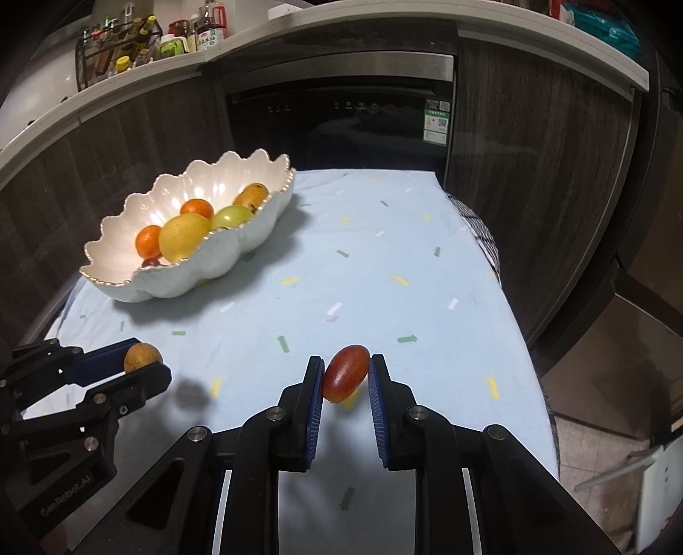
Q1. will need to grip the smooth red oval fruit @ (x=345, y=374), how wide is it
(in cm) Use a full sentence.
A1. Edge to edge, the smooth red oval fruit @ (x=345, y=374) spans 1.7 cm.

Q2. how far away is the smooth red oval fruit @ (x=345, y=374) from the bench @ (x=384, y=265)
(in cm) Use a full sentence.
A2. Measured in 3D, the distance from the bench @ (x=384, y=265) to the smooth red oval fruit @ (x=345, y=374) is 14.5 cm.

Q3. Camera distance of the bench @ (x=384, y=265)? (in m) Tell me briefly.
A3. The depth of the bench @ (x=384, y=265) is 0.238 m.

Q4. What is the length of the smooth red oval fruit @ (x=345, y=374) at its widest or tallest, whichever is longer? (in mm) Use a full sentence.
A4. Based on the photo, the length of the smooth red oval fruit @ (x=345, y=374) is estimated at 30 mm.

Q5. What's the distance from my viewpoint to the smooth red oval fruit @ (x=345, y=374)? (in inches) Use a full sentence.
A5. The smooth red oval fruit @ (x=345, y=374) is at a depth of 4.4 in.

